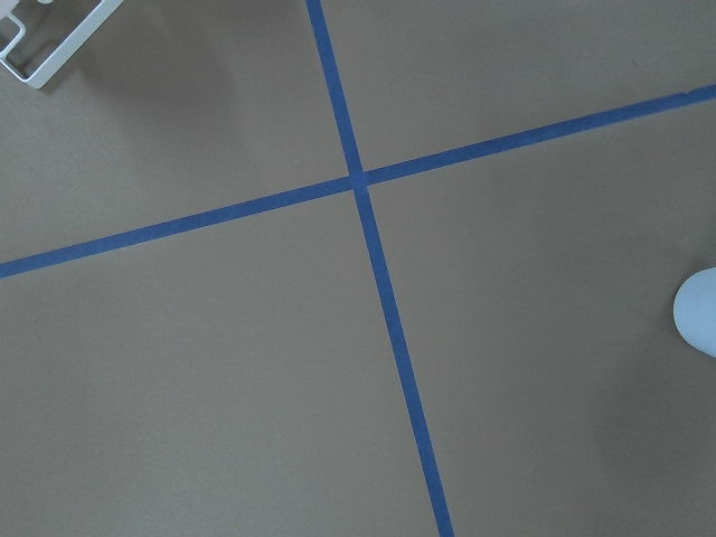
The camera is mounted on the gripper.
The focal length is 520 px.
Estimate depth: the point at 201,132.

Roughly 14 inches.

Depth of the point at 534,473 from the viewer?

It's about 14 inches away.

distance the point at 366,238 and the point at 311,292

Around 2 inches.

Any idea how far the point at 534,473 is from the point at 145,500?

About 11 inches, straight-line.

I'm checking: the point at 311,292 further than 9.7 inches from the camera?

yes

